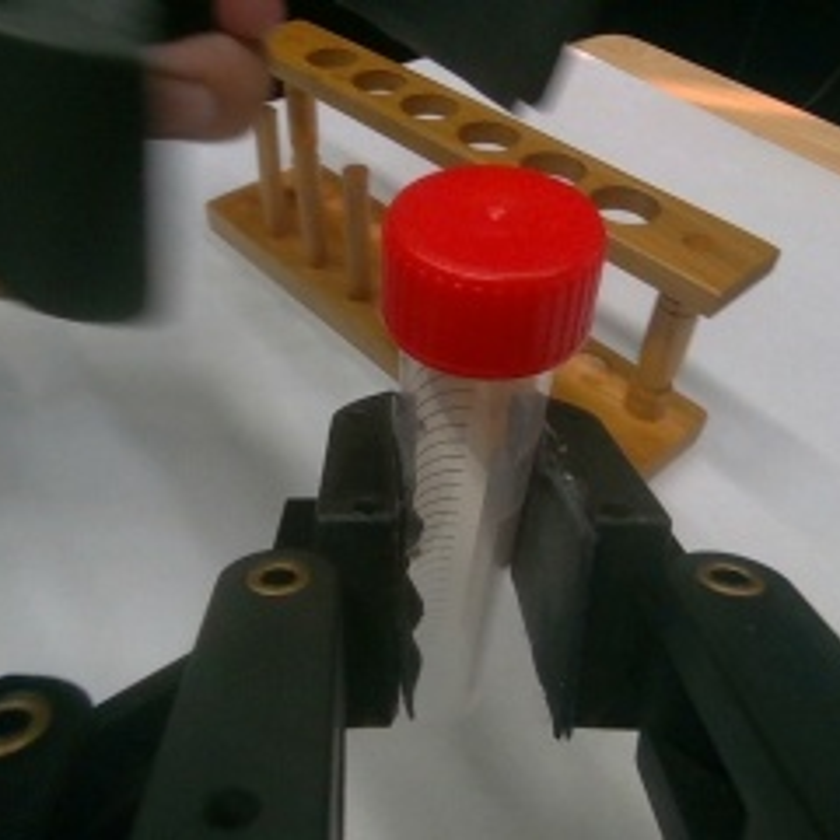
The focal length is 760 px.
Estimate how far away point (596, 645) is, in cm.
7.6
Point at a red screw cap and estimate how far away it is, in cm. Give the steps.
Pixel: (495, 232)
Endpoints: (386, 271), (600, 271)
Span in pixels = 600 - 386 = 214 px
Actual span ~ 1.6 cm
Distance = focal length * actual span / span in pixels = 760 * 1.6 / 214 = 5.7 cm
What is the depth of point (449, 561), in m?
0.085
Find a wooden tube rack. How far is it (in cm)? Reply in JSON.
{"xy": [299, 218], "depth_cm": 32.7}
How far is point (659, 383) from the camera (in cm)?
26.2
